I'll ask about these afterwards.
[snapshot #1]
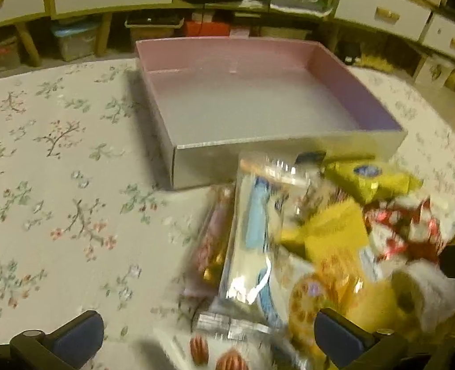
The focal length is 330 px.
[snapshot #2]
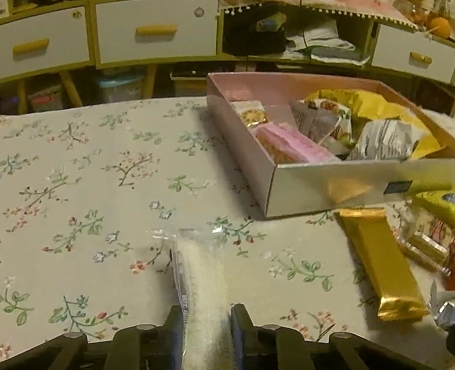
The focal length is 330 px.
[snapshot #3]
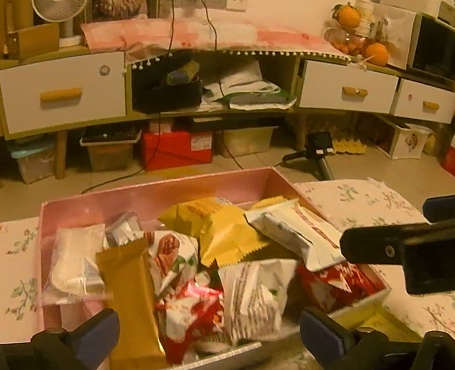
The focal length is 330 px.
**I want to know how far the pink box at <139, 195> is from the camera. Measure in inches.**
I'd say 12.8 inches.

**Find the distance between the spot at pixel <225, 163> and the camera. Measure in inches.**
I'd say 45.0 inches.

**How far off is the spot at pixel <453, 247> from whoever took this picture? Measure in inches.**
It's roughly 4.1 inches from the lens.

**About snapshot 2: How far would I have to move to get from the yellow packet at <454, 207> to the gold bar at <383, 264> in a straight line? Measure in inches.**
They're about 3.9 inches apart.

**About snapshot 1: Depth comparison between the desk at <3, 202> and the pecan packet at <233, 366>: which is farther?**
It's the desk.

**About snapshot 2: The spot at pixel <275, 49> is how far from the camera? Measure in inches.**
The camera is 40.5 inches from the spot at pixel <275, 49>.

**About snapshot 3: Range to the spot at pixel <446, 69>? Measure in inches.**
About 48.1 inches.

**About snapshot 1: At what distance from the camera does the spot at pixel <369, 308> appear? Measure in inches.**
The spot at pixel <369, 308> sits about 7.2 inches away.

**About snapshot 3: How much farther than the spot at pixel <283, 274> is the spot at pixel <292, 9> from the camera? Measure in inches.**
Around 39.0 inches, I think.

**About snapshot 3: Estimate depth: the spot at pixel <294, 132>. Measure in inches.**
About 53.5 inches.

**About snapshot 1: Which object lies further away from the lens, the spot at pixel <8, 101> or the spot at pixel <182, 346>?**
The farther one is the spot at pixel <8, 101>.

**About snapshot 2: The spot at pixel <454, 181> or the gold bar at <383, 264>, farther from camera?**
The spot at pixel <454, 181> is more distant.

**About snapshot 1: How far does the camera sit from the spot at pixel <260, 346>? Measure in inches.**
6.4 inches, roughly.

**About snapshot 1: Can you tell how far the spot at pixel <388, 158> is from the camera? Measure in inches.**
13.5 inches, roughly.

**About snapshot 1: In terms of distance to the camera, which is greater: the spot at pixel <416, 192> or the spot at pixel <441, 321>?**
The more distant is the spot at pixel <416, 192>.

